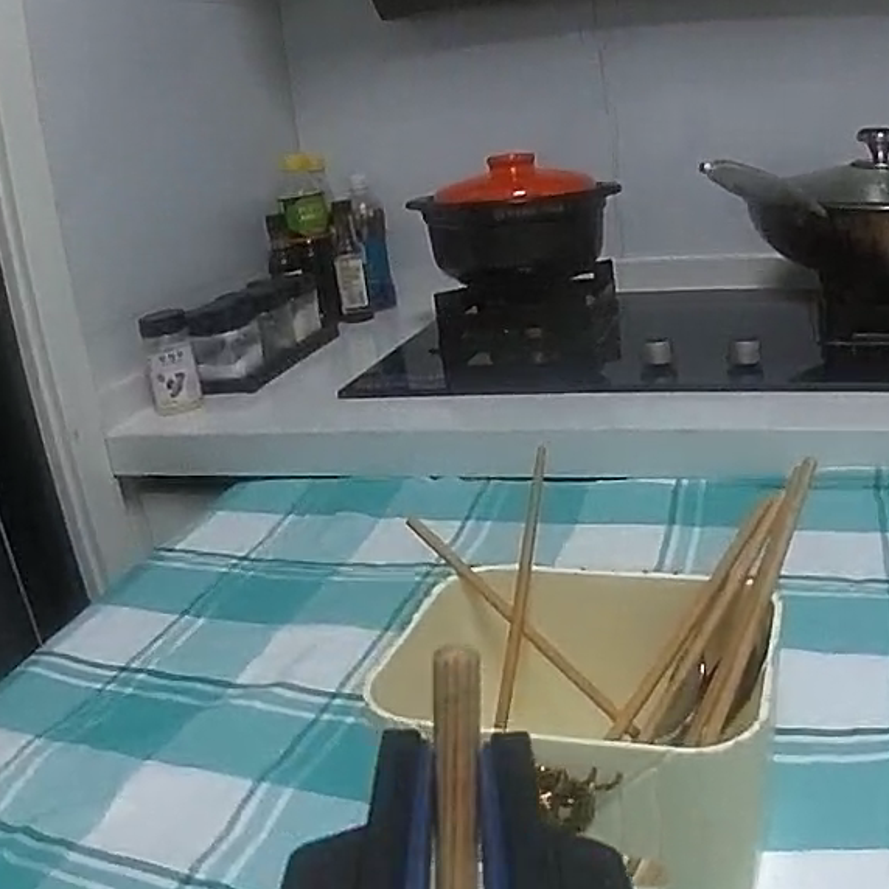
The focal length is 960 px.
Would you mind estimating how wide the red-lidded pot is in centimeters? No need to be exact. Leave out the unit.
20

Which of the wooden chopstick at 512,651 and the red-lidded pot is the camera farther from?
red-lidded pot

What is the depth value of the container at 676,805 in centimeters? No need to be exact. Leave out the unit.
33

